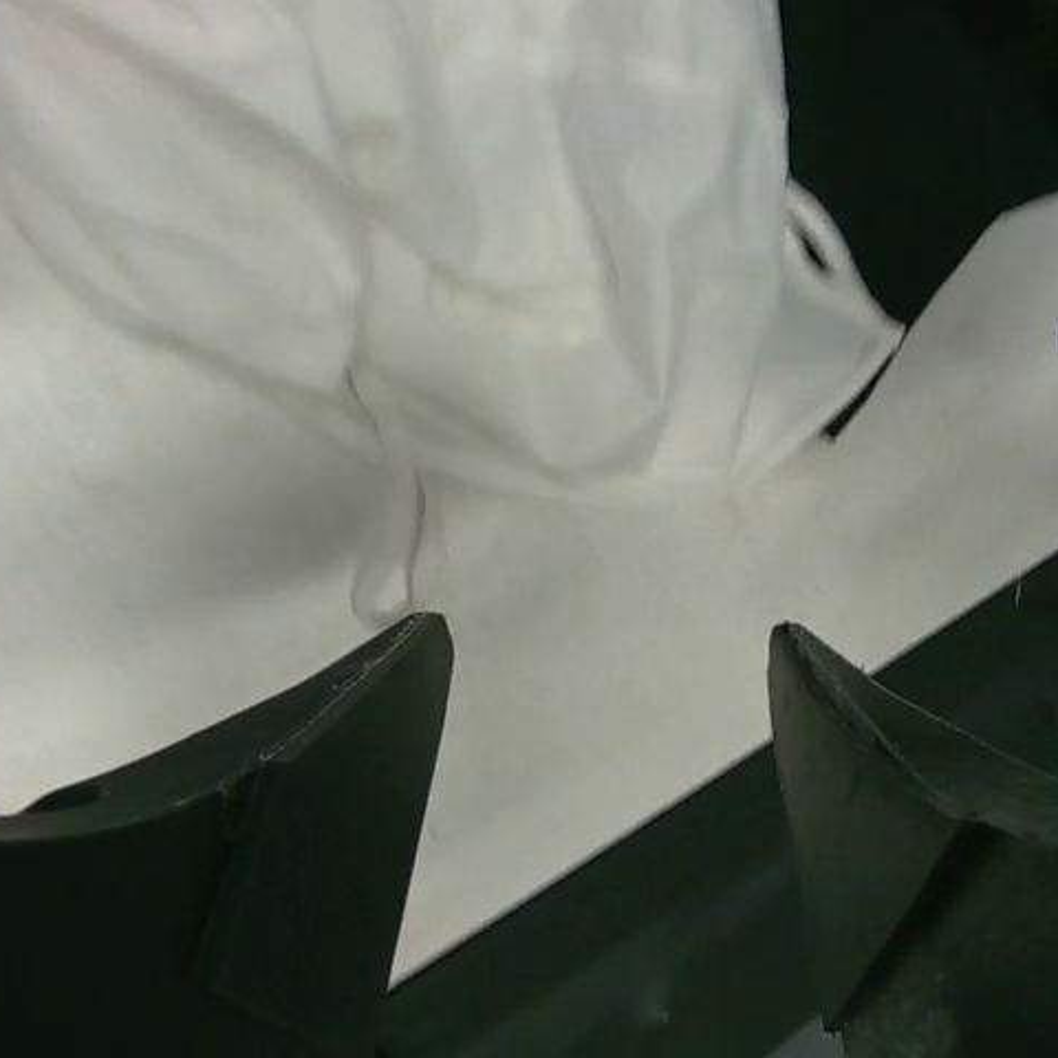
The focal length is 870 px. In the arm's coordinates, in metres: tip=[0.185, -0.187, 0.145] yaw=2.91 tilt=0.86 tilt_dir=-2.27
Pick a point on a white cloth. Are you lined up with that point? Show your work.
White cloth: pixel (146, 519)
Where the gripper would land if lowered vertically: (422, 539)
Gap right in the image ≈ -0.074 m
Gap up in the image ≈ 0.009 m
Image right, in the arm's axes = (cos(yaw), sin(yaw)) = (cos(2.91), sin(2.91)) = (-0.973, 0.230)
Image up, in the arm's axes = (-sin(yaw), cos(yaw)) = (-0.230, -0.973)
Move = gap right · image right + gap up · image up = -0.074 · (-0.973, 0.230) + 0.009 · (-0.230, -0.973) = (0.070, -0.026) m
Goal = tip + move = (0.185, -0.187) + (0.070, -0.026) = (0.255, -0.213) m
Distance to move = √(0.070² + (-0.026)²) = 0.075 m
Lined up (within 0.02 m)? 0.075 ≥ 0.02, so no
